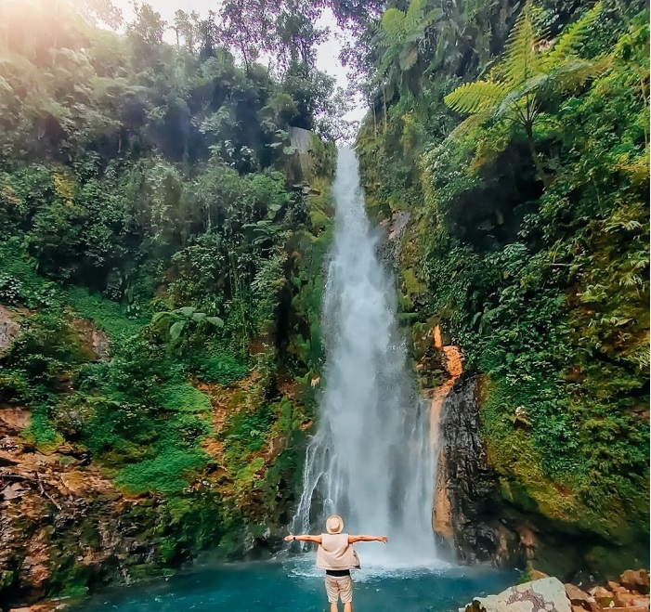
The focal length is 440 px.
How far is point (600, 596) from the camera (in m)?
4.312
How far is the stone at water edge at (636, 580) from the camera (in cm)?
434.4
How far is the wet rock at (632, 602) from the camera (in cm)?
413.7
